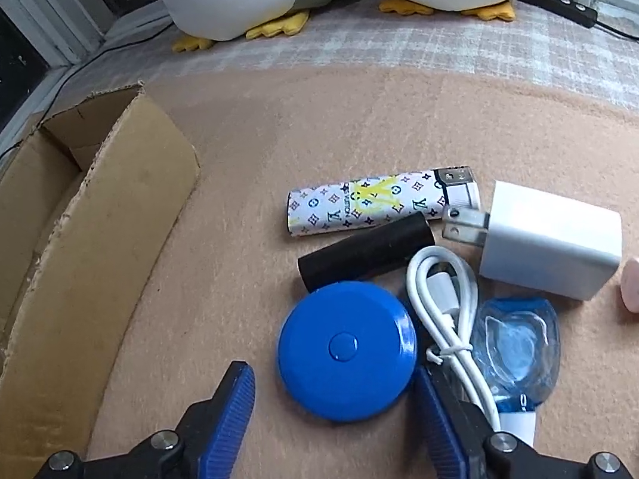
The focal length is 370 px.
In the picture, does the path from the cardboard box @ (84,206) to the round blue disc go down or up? down
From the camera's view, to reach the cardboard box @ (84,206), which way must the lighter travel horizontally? left
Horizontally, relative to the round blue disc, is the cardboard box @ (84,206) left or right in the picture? left
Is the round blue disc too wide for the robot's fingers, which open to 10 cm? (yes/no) no
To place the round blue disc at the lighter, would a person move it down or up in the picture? up
